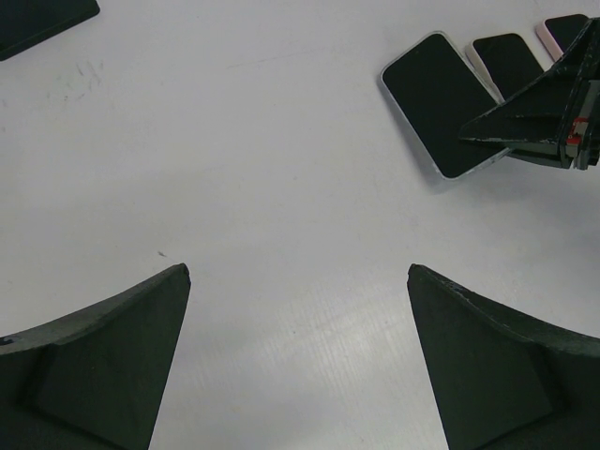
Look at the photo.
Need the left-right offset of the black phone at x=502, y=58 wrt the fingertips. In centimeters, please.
22.9 centimeters to the right
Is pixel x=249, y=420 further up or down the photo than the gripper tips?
down
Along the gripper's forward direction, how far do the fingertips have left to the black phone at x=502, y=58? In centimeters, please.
33.2 centimeters
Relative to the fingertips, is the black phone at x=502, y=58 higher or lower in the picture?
higher
